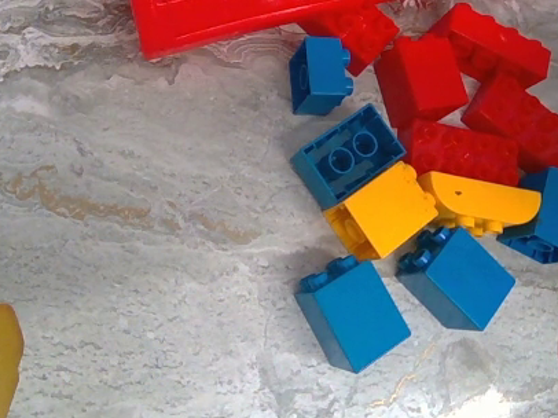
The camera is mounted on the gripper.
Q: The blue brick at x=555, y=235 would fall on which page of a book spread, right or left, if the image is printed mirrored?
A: left
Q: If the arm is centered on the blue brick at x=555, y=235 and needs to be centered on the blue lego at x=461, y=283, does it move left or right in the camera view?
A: left
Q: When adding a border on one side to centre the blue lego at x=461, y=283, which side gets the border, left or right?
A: right
